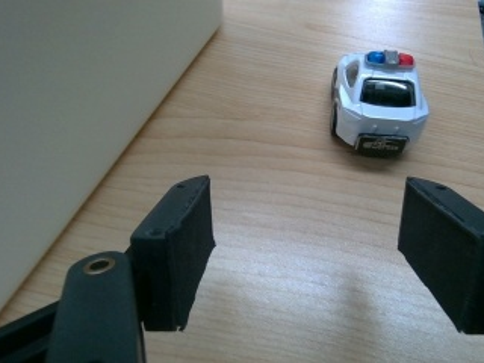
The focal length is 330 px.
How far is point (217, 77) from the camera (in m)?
0.195
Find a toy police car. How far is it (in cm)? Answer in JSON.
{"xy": [378, 103], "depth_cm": 14.5}
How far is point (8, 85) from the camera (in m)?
0.098
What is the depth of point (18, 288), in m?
0.129
